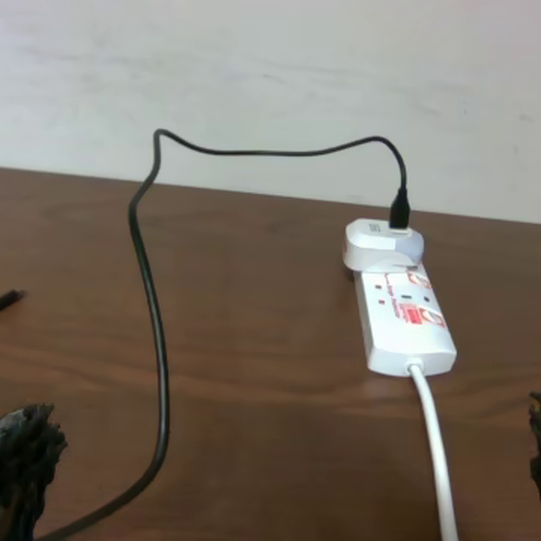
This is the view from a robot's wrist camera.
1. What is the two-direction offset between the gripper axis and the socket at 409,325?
right 9.3 cm / down 12.0 cm
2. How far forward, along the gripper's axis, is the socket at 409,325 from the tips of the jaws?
24.4 cm
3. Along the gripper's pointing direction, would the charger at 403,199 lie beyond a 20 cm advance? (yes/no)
yes
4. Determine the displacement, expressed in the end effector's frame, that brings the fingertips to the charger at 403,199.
right 10.4 cm / down 5.2 cm / forward 34.5 cm
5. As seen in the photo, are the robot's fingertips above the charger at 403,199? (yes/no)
no
